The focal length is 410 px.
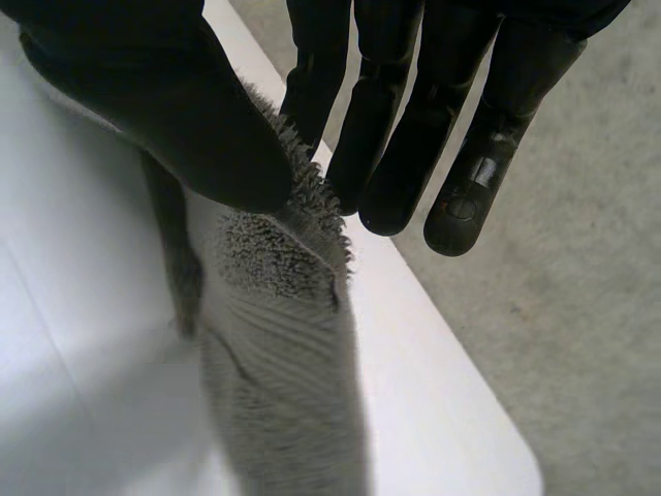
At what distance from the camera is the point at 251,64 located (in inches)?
28.20

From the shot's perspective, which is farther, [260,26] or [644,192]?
[260,26]

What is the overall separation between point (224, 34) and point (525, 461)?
2.842 feet

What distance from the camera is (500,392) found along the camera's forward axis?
0.66 metres

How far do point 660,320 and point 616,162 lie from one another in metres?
0.22

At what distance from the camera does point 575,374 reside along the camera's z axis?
23.64 inches

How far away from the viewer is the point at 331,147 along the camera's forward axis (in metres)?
0.75

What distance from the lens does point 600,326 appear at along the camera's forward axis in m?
0.57

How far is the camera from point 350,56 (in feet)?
2.29

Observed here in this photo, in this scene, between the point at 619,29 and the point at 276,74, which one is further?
the point at 276,74

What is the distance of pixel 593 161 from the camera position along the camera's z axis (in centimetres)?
54.5

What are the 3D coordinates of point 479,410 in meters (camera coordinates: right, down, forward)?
(0.238, 0.259, 0.630)

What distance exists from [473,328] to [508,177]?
24.8 cm

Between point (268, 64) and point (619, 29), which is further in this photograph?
point (268, 64)

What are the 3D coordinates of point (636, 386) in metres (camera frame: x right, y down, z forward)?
(0.433, 0.199, 0.563)

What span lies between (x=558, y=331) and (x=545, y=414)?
0.14 metres

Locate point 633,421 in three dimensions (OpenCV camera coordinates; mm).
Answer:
(436, 251, 572)

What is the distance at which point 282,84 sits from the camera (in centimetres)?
76.5

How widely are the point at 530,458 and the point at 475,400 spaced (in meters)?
0.14

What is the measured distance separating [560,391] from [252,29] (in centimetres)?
83.6

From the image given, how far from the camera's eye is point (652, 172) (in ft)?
1.69
